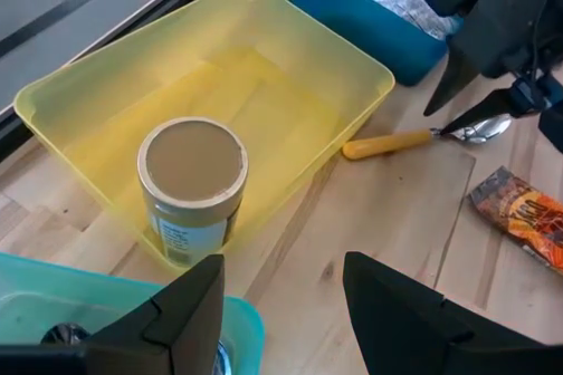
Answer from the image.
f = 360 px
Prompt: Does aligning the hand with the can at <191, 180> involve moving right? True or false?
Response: False

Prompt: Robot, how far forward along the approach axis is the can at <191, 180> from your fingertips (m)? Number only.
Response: 0.084

